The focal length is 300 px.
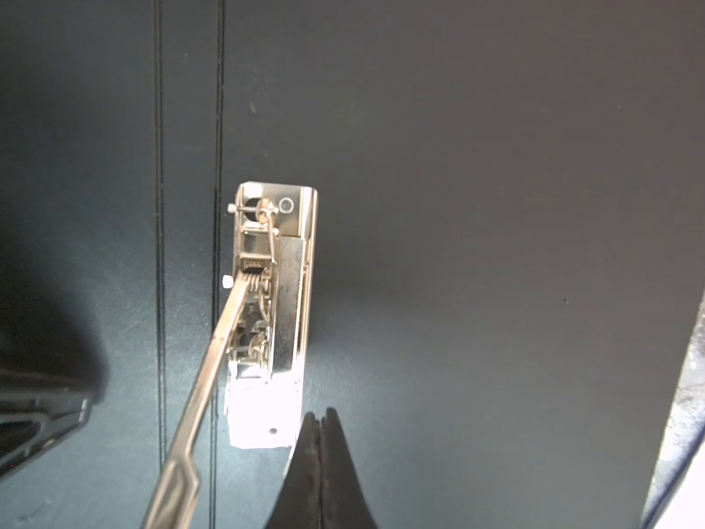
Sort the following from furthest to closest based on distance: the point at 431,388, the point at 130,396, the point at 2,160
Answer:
1. the point at 431,388
2. the point at 130,396
3. the point at 2,160

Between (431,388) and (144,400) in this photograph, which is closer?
(144,400)

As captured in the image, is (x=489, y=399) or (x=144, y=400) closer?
(x=144, y=400)

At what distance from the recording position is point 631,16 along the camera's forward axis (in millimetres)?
132

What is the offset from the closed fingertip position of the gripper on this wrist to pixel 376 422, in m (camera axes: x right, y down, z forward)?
(0.023, 0.017, 0.041)

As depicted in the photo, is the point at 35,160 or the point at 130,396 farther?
the point at 130,396

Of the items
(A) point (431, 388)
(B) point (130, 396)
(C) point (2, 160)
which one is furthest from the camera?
(A) point (431, 388)

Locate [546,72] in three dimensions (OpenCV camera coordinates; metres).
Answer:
(0.076, -0.071, 0.127)

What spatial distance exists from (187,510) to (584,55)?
19.5cm

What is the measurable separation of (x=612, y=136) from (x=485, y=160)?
0.06 m

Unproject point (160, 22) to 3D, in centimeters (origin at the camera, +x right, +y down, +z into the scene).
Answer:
(-6.2, -7.3, 8.7)

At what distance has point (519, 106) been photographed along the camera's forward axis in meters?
0.13

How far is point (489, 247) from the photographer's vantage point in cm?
13.4

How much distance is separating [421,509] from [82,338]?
166mm

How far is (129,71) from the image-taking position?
0.09 meters

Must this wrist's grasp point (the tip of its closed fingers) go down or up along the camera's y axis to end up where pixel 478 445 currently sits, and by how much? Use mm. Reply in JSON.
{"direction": "down", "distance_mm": 33}

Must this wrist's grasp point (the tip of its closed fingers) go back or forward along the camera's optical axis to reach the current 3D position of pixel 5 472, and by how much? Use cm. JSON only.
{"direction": "back", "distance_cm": 1.7}

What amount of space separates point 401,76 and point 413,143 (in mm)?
23

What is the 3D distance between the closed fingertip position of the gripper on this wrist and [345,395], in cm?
3.6

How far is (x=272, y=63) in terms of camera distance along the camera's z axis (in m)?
0.10

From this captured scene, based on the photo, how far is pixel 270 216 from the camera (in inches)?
4.07

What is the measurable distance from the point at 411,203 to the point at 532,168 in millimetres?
55

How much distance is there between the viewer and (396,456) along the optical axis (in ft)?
0.46

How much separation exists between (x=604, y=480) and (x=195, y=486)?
21.5cm

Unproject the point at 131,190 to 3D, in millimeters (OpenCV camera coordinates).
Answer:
(-76, -24, 93)

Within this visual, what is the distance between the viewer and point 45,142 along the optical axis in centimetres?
8.4

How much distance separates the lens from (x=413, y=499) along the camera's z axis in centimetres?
14.9
